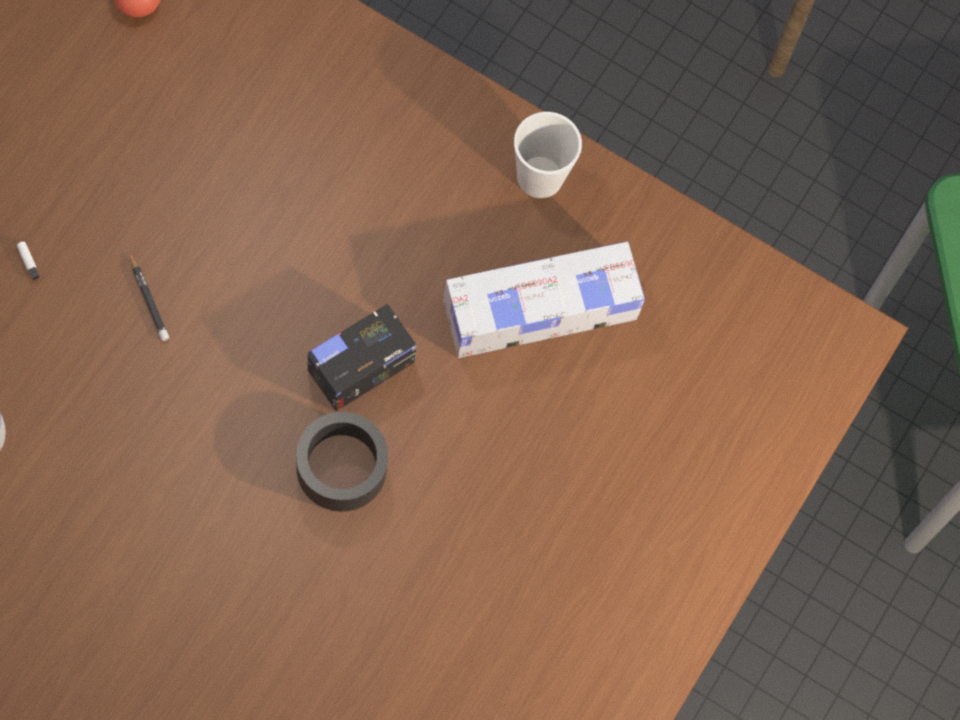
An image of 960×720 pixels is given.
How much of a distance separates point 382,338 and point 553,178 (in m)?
0.270

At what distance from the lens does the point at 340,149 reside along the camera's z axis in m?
2.754

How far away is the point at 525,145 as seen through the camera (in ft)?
8.939

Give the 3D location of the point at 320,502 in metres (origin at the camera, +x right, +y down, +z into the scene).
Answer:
(-0.175, 0.156, 2.596)

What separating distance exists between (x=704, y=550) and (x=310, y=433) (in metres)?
0.454

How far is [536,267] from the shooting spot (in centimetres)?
265.0

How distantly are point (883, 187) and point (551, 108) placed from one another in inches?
21.41

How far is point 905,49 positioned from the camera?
3864 millimetres

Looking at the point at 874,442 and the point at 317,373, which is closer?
the point at 317,373

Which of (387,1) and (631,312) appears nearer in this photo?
(631,312)

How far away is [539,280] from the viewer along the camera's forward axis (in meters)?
2.645

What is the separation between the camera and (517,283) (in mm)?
2642

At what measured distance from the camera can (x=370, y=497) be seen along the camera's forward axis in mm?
2599

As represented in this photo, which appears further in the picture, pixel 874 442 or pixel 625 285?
pixel 874 442

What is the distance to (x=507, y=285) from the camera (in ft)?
8.664

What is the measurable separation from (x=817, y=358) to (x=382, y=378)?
1.636 ft

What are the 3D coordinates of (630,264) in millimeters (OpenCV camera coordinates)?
(169, -107, 2659)
